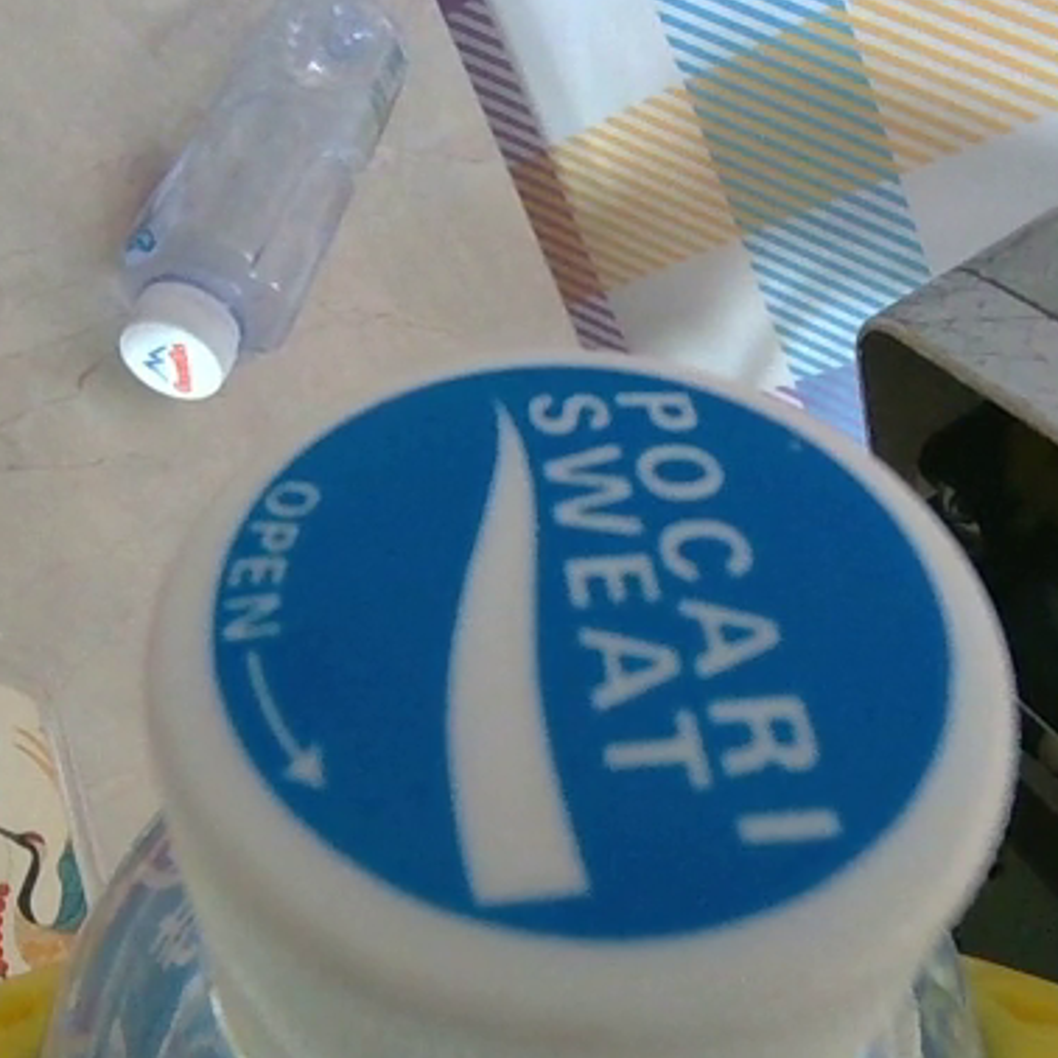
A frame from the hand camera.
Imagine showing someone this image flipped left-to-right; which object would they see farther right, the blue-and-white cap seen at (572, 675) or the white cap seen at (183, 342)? The white cap.
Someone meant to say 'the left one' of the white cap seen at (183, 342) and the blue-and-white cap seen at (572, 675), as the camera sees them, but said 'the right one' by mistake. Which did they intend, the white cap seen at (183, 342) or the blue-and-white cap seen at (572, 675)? The white cap.
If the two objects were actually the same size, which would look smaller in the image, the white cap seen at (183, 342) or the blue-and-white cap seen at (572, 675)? The white cap.
